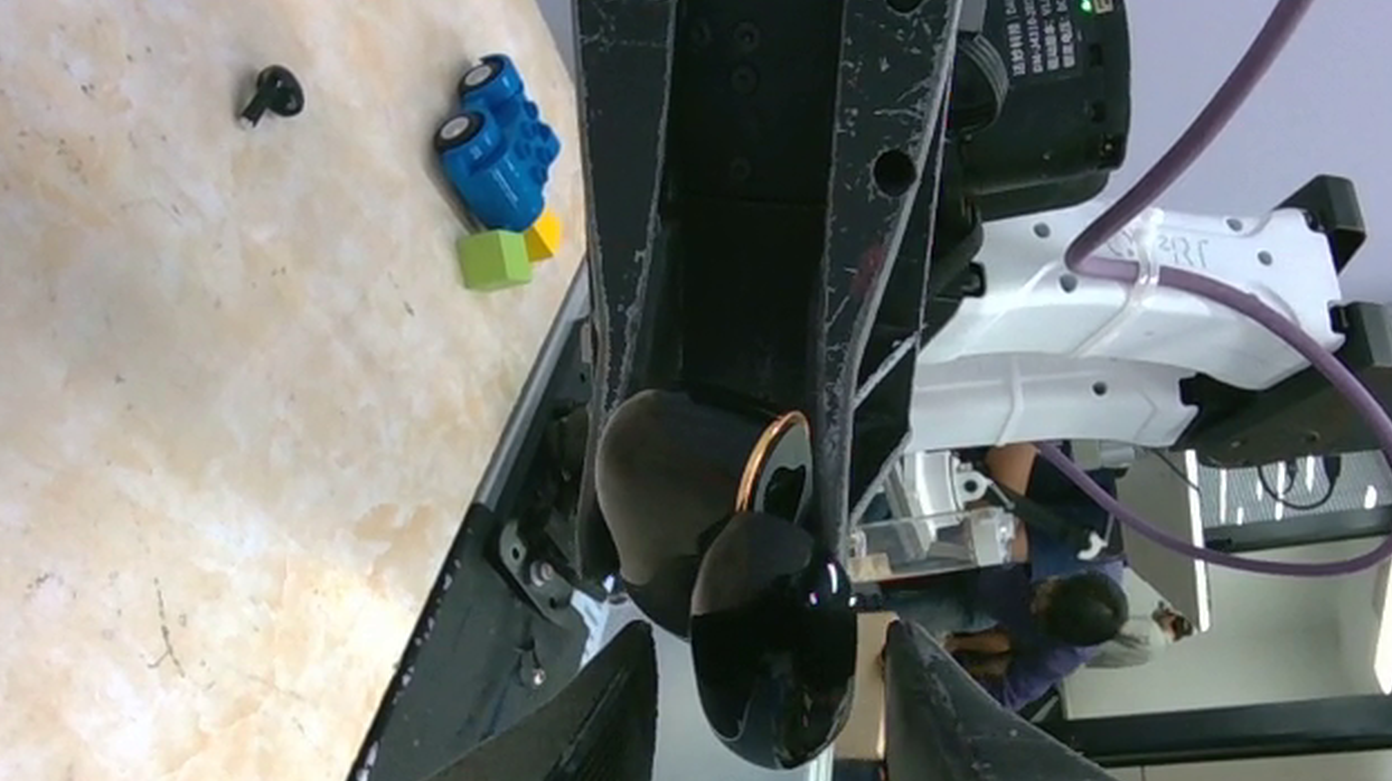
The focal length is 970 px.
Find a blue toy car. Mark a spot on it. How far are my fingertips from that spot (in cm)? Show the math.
Where the fingertips would meet: at (772, 647), depth ≈ 14.9 cm
Blue toy car: at (495, 146), depth ≈ 48.5 cm
Forward = object depth − fingertip depth = 48.5 − 14.9 = 33.6 cm
Right of the fingertips ≈ -13.9 cm
Down from the fingertips ≈ -20.8 cm
Total distance = √(forward² + right² + down²) = √(33.6² + (-13.9)² + (-20.8)²) = 41.9 cm
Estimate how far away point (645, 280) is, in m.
0.178
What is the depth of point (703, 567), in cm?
13.8
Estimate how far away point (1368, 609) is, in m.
4.228
